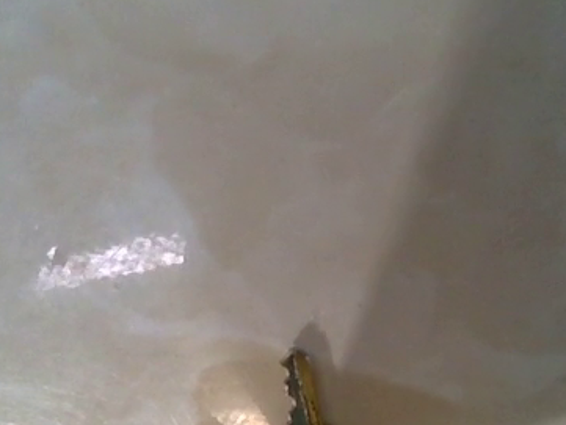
Q1. The key at <304, 424> to the spot at <49, 74>, how far? In centimetres, please.
A1. Just about 5.3 cm.

Q2. Now find how far the spot at <511, 29> is from the spot at <275, 94>. In centimetres, please.
A2. About 2.3 cm apart.

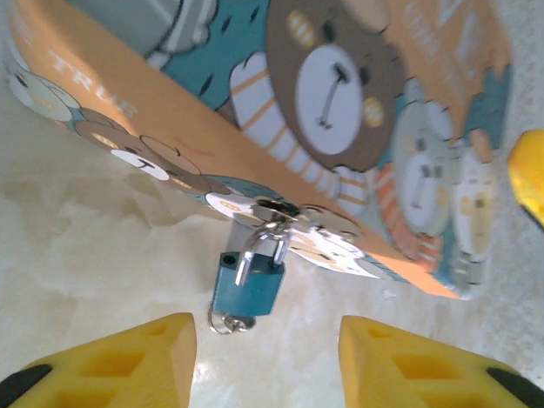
Q3. The counter at <80, 248> to the spot at <333, 223>, how far? In centimetres, please.
A3. Just about 8.2 cm.

Q4. Now find how far the padlock at <247, 290> is from the spot at <532, 167>. In centimetres, please.
A4. About 11.8 cm apart.

